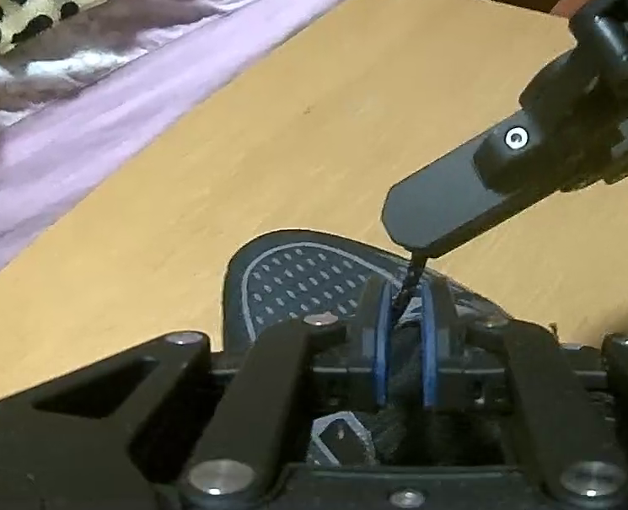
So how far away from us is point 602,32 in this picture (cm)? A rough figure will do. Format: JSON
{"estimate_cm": 10}
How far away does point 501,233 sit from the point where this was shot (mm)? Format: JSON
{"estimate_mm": 312}
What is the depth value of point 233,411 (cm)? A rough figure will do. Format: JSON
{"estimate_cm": 8}
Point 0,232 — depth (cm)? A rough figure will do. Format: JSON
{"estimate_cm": 42}
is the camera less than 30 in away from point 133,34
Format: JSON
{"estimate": true}
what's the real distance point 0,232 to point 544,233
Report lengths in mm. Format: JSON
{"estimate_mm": 365}
